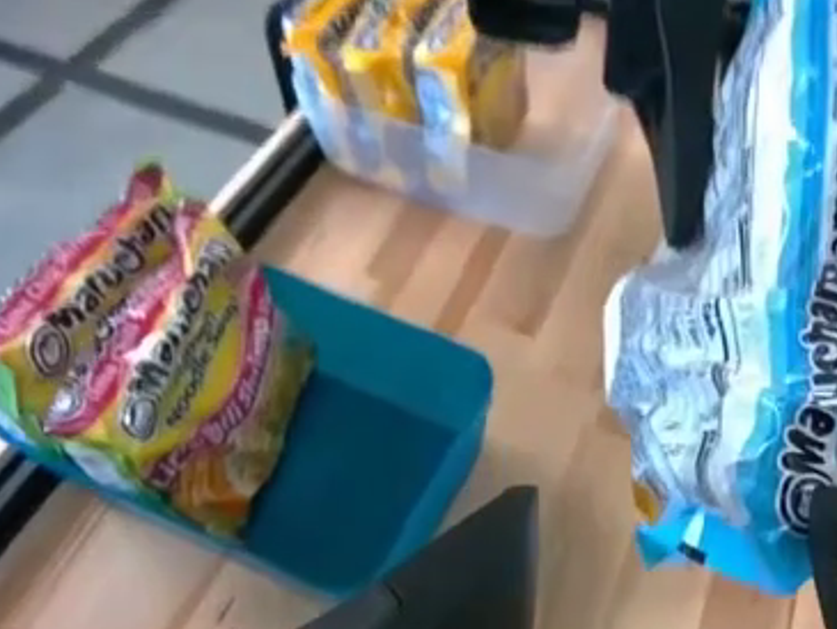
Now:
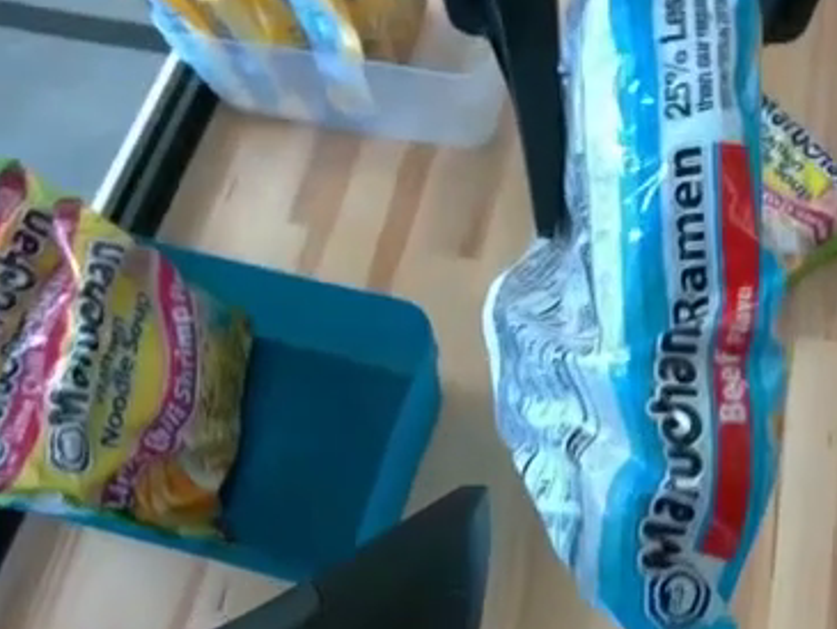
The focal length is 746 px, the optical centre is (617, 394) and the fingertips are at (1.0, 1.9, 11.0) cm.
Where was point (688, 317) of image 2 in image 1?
[834, 278]
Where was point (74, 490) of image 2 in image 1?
[133, 455]
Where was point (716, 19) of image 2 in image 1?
out of view
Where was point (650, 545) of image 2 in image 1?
[792, 448]
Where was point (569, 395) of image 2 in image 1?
[713, 339]
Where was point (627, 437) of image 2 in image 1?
[771, 365]
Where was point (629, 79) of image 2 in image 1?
[803, 91]
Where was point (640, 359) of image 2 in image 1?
[796, 297]
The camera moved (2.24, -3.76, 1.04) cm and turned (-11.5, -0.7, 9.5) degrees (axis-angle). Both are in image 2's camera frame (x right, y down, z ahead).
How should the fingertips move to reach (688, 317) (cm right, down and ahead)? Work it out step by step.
Match in image 1: (834, 278)
Lens distortion: small
Corrected for the turn = (834, 278) rotated by (11.5, 0.7, -9.5) degrees = (821, 79)
Disparity in y = 79 - 317 = -238 px
Pixels from centre = 79 - 394 = -315 px
Depth = (focal length × move down - pixels from centre × move ahead) / disparity = (746 × (-3.76) - (-315) × 1.04) / (-238) = (-2804.96 - (-327.6)) / (-238) = -2477.36 / (-238) = 10.4 cm
Right of the camera = (x - centre x) × depth / focal length = (688 - 617) × 10.4 / 746 = 1.0 cm
Down from the camera = (y - centre y) × depth / focal length = (317 - 394) × 10.4 / 746 = -1.1 cm
Offset = (right, down, depth) - fingertips = (1.0, -1.1, 10.4) - (1.0, 1.9, 11.0) = (0.0, -3.0, -0.6) cm
Would closing now pinch that exact spot? no
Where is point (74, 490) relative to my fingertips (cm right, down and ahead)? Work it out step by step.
Match in image 1: (133, 455)
Lens distortion: small
Corrected for the turn = (133, 455) rotated by (11.5, 0.7, -9.5) degrees = (153, 383)
Disparity in y = 383 - 490 = -107 px
Pixels from centre = 383 - 394 = -11 px
Depth = (focal length × move down - pixels from centre × move ahead) / disparity = (746 × (-3.76) - (-11) × 1.04) / (-107) = (-2804.96 - (-11.44)) / (-107) = -2793.52 / (-107) = 26.1 cm
Right of the camera ≈ -19.3 cm
Down from the camera ≈ 3.4 cm
Offset = (right, down, depth) - fingertips = (-19.3, 3.4, 26.1) - (1.0, 1.9, 11.0) = (-20.3, 1.5, 15.1) cm
Would closing now pinch that exact spot? no
